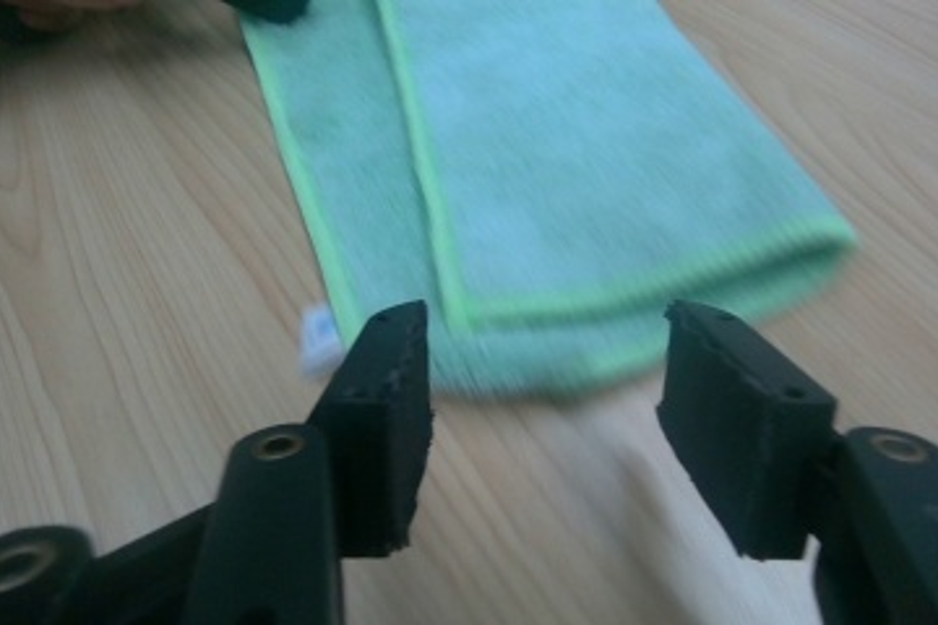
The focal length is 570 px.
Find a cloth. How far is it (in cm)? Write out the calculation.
Position in the image: (561, 157)
Edges: (298, 197), (829, 197)
Span in the image = 829 - 298 = 531 px
Actual span: about 16.6 cm
Distance = focal length * actual span / span in the image = 570 * 16.6 / 531 = 17.8 cm
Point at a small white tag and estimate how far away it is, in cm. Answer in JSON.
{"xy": [316, 334], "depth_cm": 16.4}
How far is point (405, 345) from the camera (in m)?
0.085
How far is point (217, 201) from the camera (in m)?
0.196
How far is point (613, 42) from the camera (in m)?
0.211
